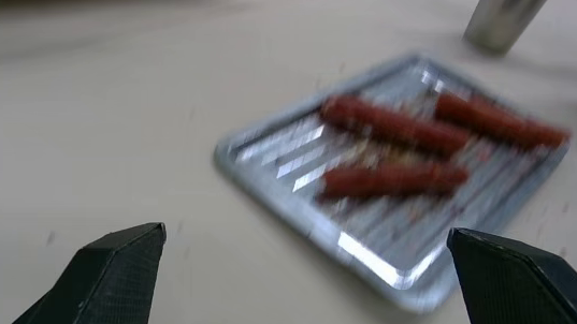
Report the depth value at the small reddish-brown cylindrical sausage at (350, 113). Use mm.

296 millimeters.

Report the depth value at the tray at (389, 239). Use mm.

234 millimeters.

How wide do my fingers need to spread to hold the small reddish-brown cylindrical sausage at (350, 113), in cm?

2 centimeters.

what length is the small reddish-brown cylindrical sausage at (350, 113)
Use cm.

10 centimeters.

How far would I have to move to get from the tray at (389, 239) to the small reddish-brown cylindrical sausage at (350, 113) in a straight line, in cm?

11 centimeters.

